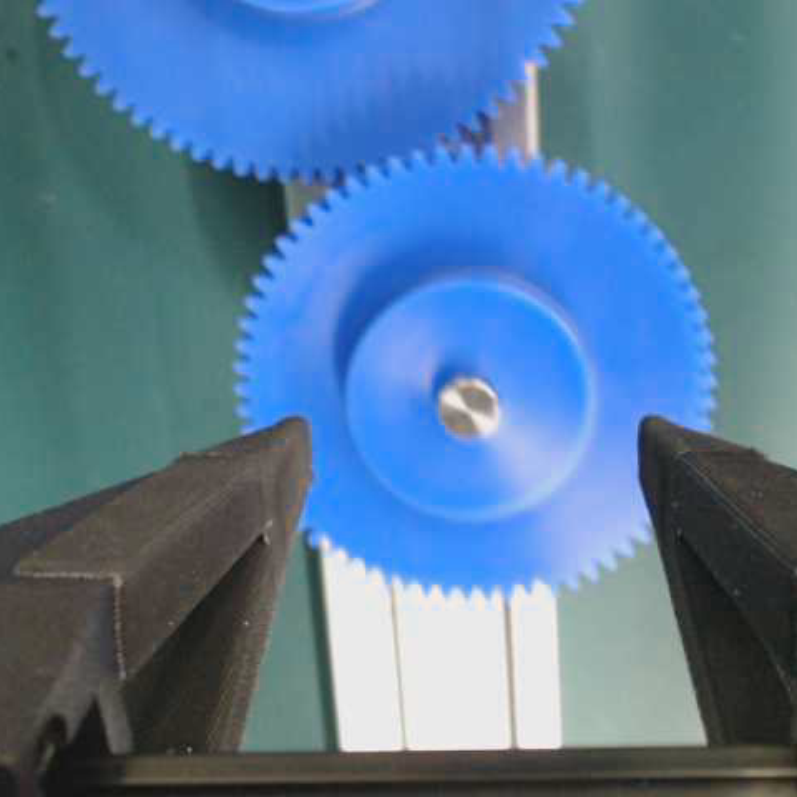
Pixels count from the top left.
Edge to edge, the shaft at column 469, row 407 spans 1.2 centimeters.
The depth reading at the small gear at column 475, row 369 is 21.4 centimeters.
